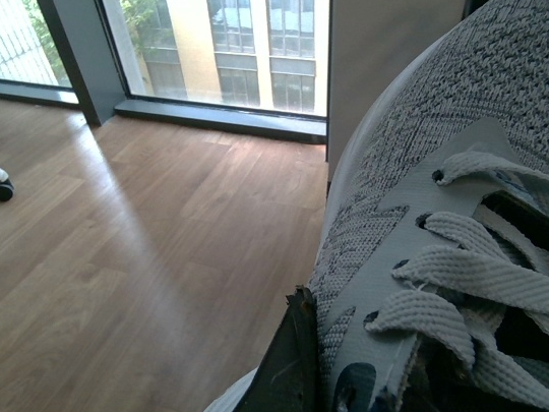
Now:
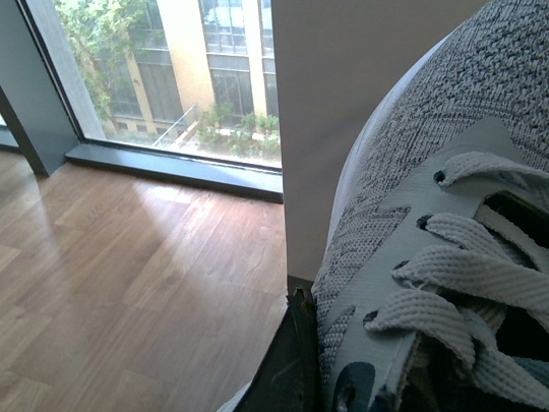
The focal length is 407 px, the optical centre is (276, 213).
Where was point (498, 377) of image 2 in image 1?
on the gripper
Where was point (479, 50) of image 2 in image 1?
moved
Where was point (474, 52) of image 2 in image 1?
moved
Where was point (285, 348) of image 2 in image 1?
on the gripper
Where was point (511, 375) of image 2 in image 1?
on the gripper
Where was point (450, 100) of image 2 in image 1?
moved
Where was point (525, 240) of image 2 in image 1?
on the gripper
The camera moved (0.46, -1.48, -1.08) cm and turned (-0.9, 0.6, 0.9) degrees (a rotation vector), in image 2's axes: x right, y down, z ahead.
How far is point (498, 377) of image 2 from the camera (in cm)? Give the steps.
Same point in image 1: it moves with the camera, so can't triangulate
Depth ≈ 7.4 cm
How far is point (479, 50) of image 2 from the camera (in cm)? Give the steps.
Same point in image 1: it moved, so can't triangulate
Depth ≈ 11.5 cm
